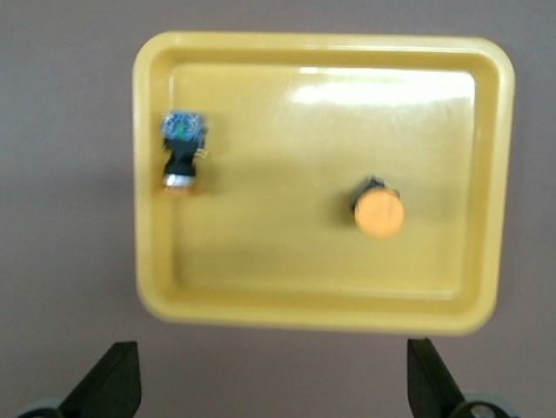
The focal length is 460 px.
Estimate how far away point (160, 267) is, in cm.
43.8
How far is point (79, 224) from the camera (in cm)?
45.1
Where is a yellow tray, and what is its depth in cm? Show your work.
Pixel: (313, 114)
Endpoints: (136, 178), (505, 186)
Apparent size = sqrt((505 - 136)^2 + (186 - 178)^2) = 369 px
True size ≈ 32.9 cm
Depth = focal length * true size / apparent size = 460 * 32.9 / 369 = 41.0 cm
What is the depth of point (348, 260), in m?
0.44
